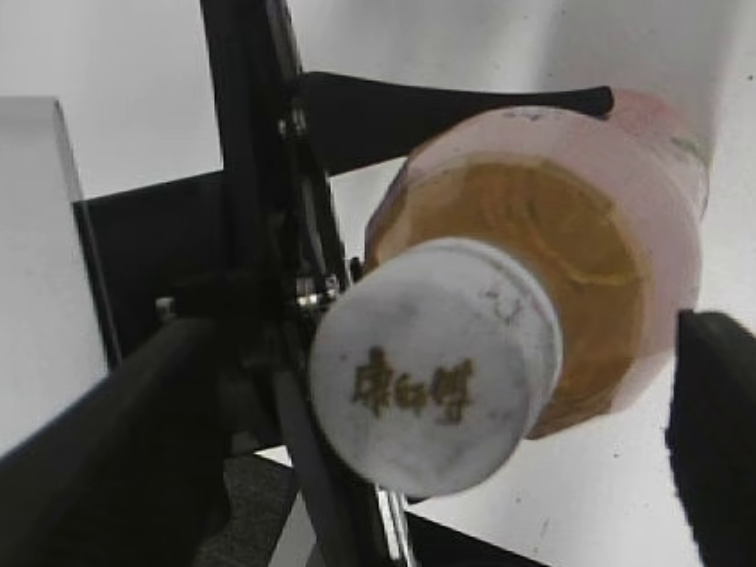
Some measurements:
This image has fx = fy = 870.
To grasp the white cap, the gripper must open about 3.5 cm.
